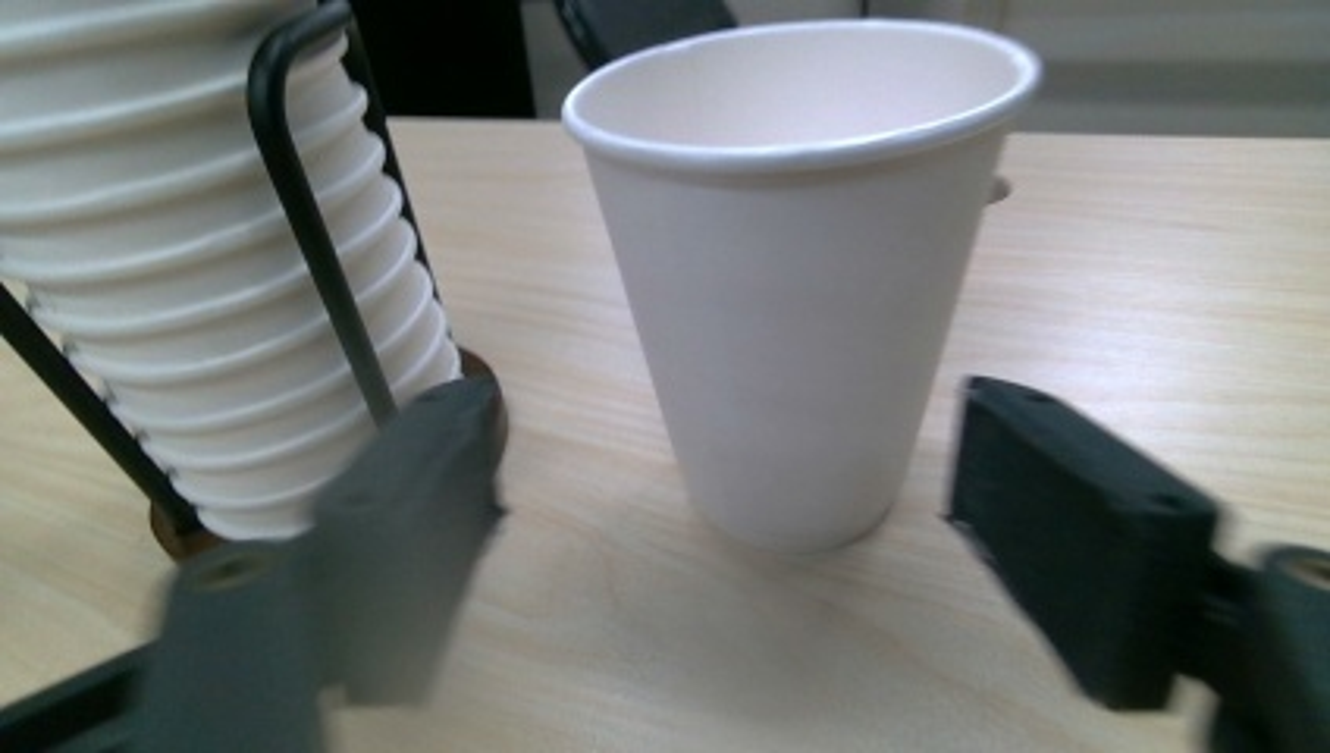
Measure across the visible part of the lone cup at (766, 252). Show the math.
Physical size ≈ 7.5 cm
Edge pixels: (596, 195), (953, 315)
Size in pixels = √((953 − 596)² + (315 − 195)²) = 377 px
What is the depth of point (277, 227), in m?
0.142
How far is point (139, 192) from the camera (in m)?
0.126
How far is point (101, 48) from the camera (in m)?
0.116
